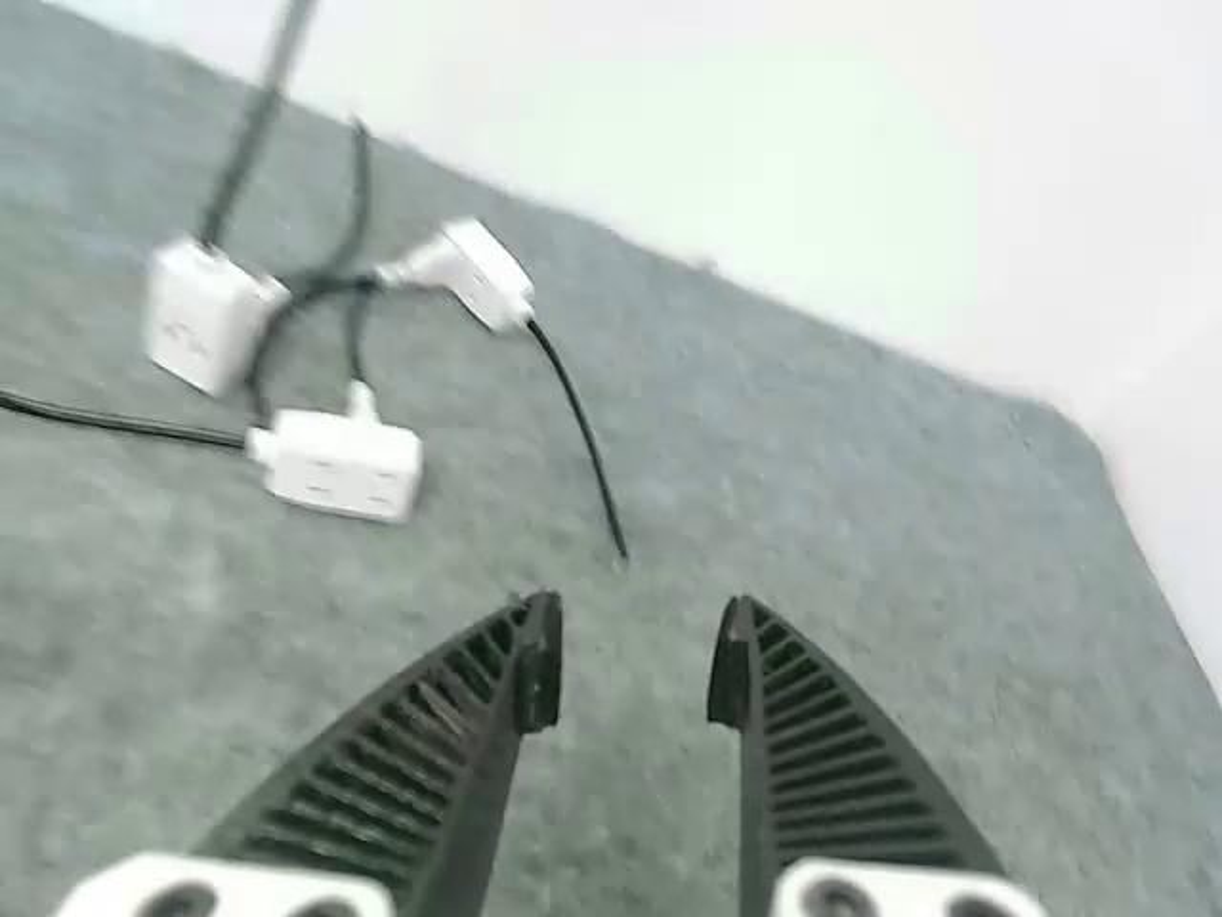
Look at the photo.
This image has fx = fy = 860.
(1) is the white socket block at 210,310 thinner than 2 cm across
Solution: No
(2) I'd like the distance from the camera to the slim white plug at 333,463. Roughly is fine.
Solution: 30 cm
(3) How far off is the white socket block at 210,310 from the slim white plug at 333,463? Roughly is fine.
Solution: 7 cm
